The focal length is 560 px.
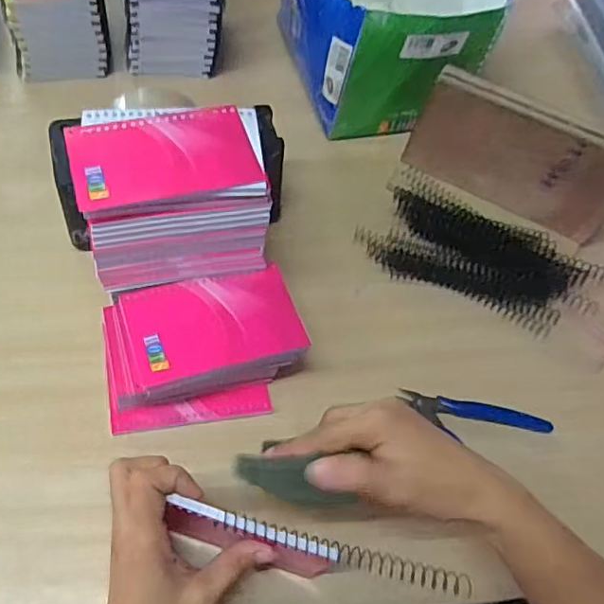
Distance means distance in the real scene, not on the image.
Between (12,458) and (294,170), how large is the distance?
1.282 ft

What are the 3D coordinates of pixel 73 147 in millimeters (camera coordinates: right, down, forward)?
(-163, -109, 384)

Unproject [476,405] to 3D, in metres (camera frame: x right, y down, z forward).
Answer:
(0.143, 0.090, 0.503)

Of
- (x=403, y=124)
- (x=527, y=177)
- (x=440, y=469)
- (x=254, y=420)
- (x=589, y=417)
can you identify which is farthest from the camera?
(x=403, y=124)

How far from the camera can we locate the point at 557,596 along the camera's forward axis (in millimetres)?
363

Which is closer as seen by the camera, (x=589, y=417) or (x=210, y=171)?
(x=210, y=171)

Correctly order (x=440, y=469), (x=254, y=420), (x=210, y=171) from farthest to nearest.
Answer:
(x=254, y=420) > (x=210, y=171) > (x=440, y=469)

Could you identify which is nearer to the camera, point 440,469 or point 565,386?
point 440,469

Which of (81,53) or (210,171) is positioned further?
(81,53)

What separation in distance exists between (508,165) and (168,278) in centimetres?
35.4

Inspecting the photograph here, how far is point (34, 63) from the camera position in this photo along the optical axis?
0.602 meters

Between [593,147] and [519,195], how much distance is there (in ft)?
0.256

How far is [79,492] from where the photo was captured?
0.396 m

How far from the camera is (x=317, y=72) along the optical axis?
0.618 metres

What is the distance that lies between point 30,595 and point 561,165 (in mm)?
564

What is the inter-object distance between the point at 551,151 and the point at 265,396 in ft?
1.111

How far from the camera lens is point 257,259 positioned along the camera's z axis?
1.496ft

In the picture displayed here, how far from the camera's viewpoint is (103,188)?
0.372 meters

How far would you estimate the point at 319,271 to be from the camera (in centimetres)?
55.3

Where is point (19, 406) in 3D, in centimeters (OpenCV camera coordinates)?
(-23.0, 8.5, 42.5)

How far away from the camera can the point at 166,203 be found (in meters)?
0.390

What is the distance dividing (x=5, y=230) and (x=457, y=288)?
1.460 ft

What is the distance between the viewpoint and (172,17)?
1.932 feet
